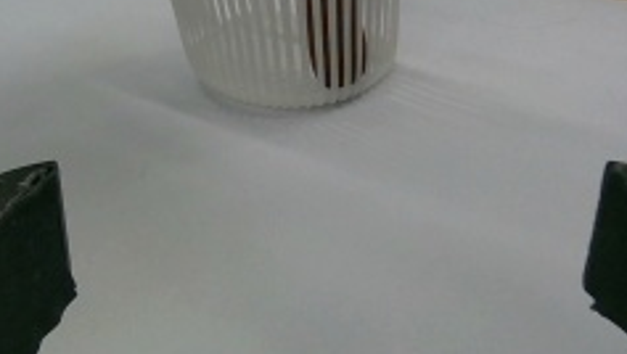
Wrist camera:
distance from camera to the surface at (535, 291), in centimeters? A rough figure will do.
21
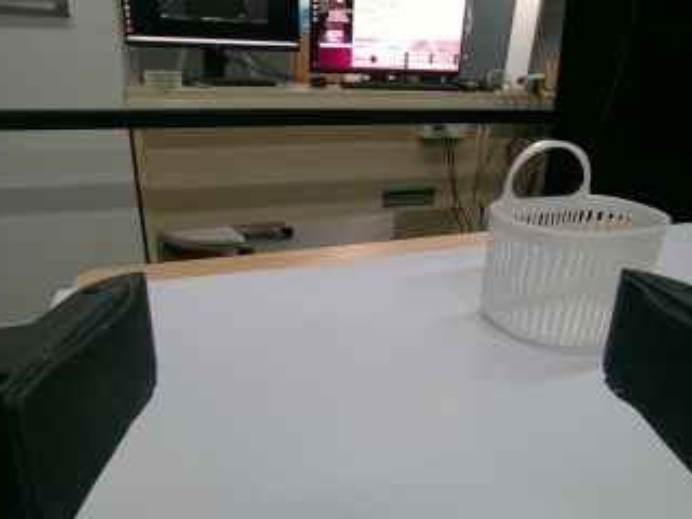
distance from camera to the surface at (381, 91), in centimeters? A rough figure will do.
158
